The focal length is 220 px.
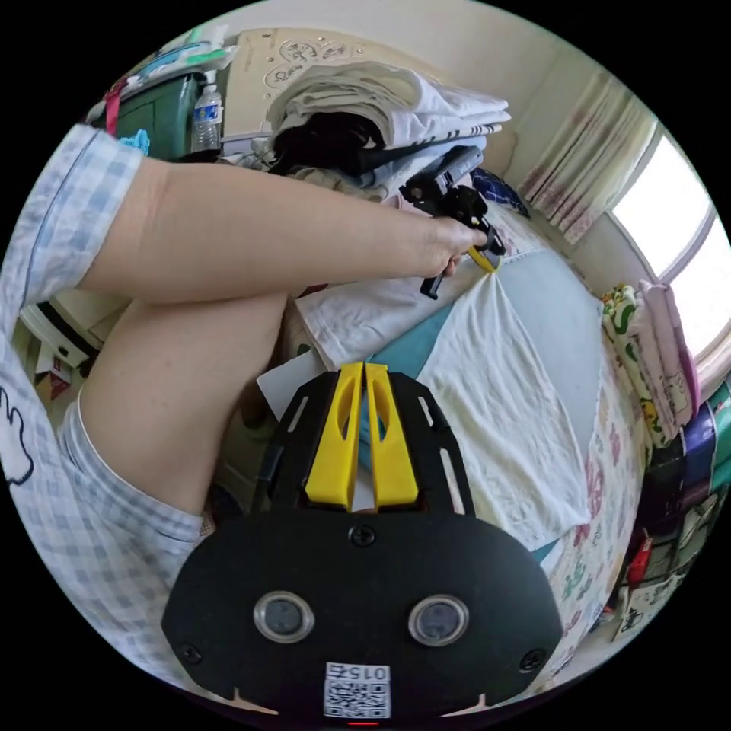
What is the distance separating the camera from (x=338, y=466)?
0.221ft

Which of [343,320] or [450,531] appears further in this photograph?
[343,320]

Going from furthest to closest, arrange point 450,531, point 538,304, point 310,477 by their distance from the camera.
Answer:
point 538,304 > point 310,477 > point 450,531

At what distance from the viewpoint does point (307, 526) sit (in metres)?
0.05

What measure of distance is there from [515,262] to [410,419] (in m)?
0.70

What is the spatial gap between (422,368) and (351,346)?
84mm

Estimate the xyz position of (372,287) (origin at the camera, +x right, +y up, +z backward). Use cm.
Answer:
(1.4, 11.6, -29.0)

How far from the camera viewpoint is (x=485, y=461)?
218mm

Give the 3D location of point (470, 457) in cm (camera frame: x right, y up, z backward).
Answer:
(12.3, -9.9, -21.7)

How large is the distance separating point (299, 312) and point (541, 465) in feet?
1.33

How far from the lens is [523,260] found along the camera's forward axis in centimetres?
54.9

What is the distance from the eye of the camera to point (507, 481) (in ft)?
0.70

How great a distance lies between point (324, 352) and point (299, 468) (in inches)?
6.61

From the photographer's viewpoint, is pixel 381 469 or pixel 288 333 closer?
pixel 381 469

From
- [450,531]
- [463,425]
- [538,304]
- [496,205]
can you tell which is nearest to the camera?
[450,531]

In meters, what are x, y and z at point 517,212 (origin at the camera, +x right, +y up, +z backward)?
(1.125, 1.141, -1.067)

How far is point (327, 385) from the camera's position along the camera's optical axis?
0.10m

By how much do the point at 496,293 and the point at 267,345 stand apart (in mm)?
406

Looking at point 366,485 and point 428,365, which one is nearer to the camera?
point 366,485

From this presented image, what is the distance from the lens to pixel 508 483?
214 millimetres

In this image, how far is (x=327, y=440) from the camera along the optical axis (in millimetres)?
76

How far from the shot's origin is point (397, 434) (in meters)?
0.08

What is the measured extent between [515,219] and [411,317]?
131.6cm
